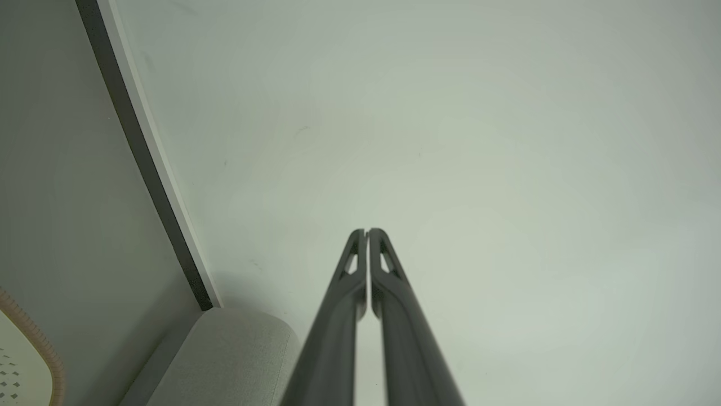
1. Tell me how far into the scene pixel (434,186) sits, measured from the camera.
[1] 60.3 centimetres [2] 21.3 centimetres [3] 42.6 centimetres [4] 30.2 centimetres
[1] 60.3 centimetres
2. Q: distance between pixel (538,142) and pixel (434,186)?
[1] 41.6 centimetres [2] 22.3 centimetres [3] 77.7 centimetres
[2] 22.3 centimetres
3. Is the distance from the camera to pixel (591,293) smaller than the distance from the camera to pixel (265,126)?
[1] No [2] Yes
[1] No
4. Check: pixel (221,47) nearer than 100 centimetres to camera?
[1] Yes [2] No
[1] Yes
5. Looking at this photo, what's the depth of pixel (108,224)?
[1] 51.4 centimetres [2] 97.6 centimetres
[1] 51.4 centimetres
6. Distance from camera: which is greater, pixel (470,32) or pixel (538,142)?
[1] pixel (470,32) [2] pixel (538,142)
[2] pixel (538,142)
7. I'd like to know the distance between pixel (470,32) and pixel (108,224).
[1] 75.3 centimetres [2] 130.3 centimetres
[1] 75.3 centimetres
